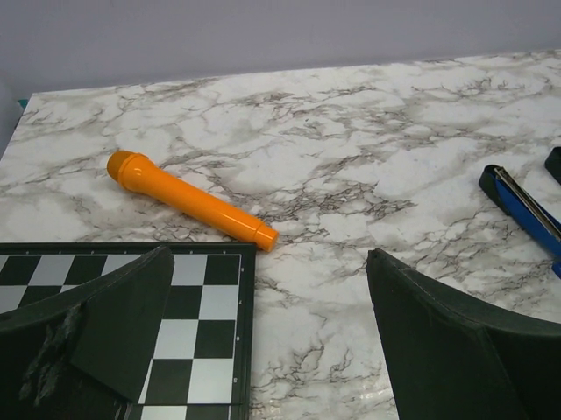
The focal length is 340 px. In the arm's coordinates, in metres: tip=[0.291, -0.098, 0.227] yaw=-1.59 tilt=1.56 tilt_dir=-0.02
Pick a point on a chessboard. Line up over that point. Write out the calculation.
Chessboard: pixel (197, 378)
Spot straight below the gripper: (273, 379)
Error right in the image ≈ -0.064 m
Error up in the image ≈ -0.003 m
Image right, in the arm's axes = (cos(yaw), sin(yaw)) = (cos(-1.59), sin(-1.59)) = (-0.019, -1.000)
Image up, in the arm's axes = (-sin(yaw), cos(yaw)) = (1.000, -0.019)
Move = error right * image right + error up * image up = -0.064 * (-0.019, -1.000) + (-0.003) * (1.000, -0.019) = (-0.002, 0.064) m
Goal = tip + move = (0.291, -0.098) + (-0.002, 0.064) = (0.289, -0.034) m
Distance to move = sqrt((-0.002)^2 + 0.064^2) = 0.064 m
Already lined up (within 0.02 m)? 0.064 >= 0.02, so no
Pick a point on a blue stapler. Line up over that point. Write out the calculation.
Blue stapler: pixel (497, 184)
Spot straight below the gripper: (273, 379)
Error right in the image ≈ 0.275 m
Error up in the image ≈ 0.215 m
Image right, in the arm's axes = (cos(yaw), sin(yaw)) = (cos(-1.59), sin(-1.59)) = (-0.019, -1.000)
Image up, in the arm's axes = (-sin(yaw), cos(yaw)) = (1.000, -0.019)
Move = error right * image right + error up * image up = 0.275 * (-0.019, -1.000) + 0.215 * (1.000, -0.019) = (0.210, -0.279) m
Goal = tip + move = (0.291, -0.098) + (0.210, -0.279) = (0.501, -0.377) m
Distance to move = sqrt(0.210^2 + (-0.279)^2) = 0.349 m
Already lined up (within 0.02 m)? 0.349 >= 0.02, so no
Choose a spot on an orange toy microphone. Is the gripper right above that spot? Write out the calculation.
Orange toy microphone: pixel (129, 168)
Spot straight below the gripper: (273, 379)
Error right in the image ≈ -0.175 m
Error up in the image ≈ 0.223 m
Image right, in the arm's axes = (cos(yaw), sin(yaw)) = (cos(-1.59), sin(-1.59)) = (-0.019, -1.000)
Image up, in the arm's axes = (-sin(yaw), cos(yaw)) = (1.000, -0.019)
Move = error right * image right + error up * image up = -0.175 * (-0.019, -1.000) + 0.223 * (1.000, -0.019) = (0.226, 0.171) m
Goal = tip + move = (0.291, -0.098) + (0.226, 0.171) = (0.517, 0.073) m
Distance to move = sqrt(0.226^2 + 0.171^2) = 0.283 m
Lined up (within 0.02 m)? 0.283 >= 0.02, so no
